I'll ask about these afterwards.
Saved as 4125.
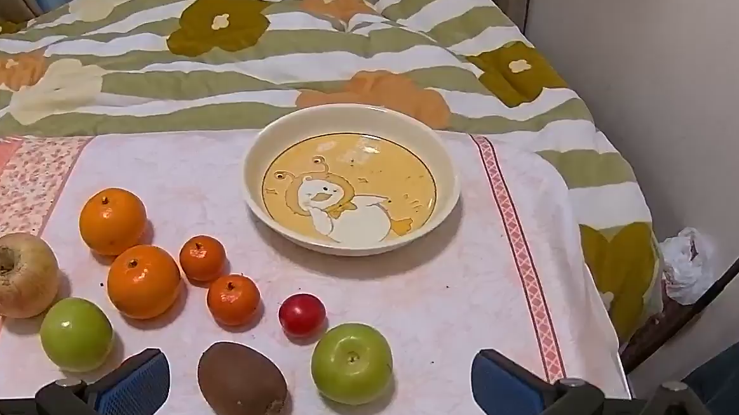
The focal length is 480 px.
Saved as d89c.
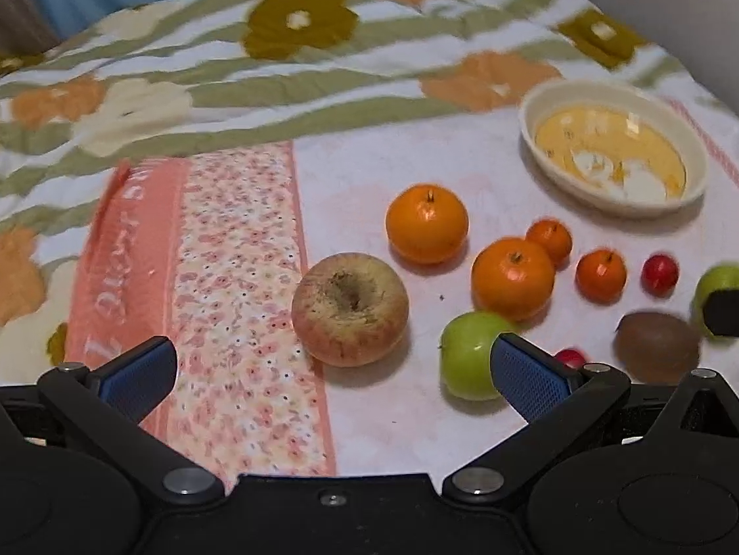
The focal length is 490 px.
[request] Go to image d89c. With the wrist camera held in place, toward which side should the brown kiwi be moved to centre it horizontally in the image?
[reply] left
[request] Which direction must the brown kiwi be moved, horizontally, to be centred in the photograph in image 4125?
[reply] right
